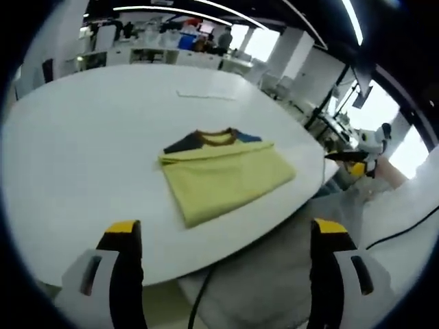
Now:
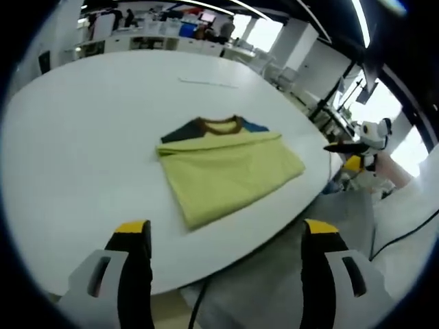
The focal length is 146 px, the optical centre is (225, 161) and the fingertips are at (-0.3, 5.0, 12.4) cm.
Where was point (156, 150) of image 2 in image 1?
[159, 160]
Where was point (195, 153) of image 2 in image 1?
[194, 162]
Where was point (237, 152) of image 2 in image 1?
[232, 160]
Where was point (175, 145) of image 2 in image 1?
[176, 155]
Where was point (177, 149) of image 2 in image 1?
[178, 158]
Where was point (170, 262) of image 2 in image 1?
[168, 255]
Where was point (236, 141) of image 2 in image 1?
[231, 151]
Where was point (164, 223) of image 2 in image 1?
[163, 222]
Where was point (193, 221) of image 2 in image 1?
[190, 219]
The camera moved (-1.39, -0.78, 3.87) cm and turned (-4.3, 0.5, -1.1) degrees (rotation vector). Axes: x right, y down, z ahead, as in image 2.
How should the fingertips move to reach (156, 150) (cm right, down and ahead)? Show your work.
In image 1: (159, 160)
Lens distortion: small
Corrected for the turn = (159, 160) rotated by (4.3, -0.5, 1.1) degrees = (157, 148)
Disparity in y = 148 - 150 = -2 px, too small to triangulate
Depth ≈ 25.1 cm
Right of the camera ≈ -12.8 cm
Down from the camera ≈ -2.0 cm
Offset = (right, down, depth) - fingertips = (-12.8, -2.0, 25.1) - (-0.3, 5.0, 12.4) = (-12.5, -7.0, 12.7) cm
Is that point where the fingertips would close? no
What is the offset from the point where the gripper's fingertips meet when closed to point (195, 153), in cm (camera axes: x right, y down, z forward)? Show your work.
In image 1: (194, 162)
Lens distortion: small
Corrected for the turn = (194, 162) rotated by (4.3, -0.5, 1.1) degrees = (193, 150)
Disparity in y = 150 - 153 = -3 px, too small to triangulate
Depth ≈ 28.2 cm
Right of the camera = (x - centre x) × depth / focal length = (195 - 225) × 28.2 / 146 = -5.8 cm
Down from the camera = (y - centre y) × depth / focal length = (153 - 161) × 28.2 / 146 = -1.5 cm
Offset = (right, down, depth) - fingertips = (-5.8, -1.5, 28.2) - (-0.3, 5.0, 12.4) = (-5.5, -6.5, 15.8) cm
Is that point where the fingertips would close? no
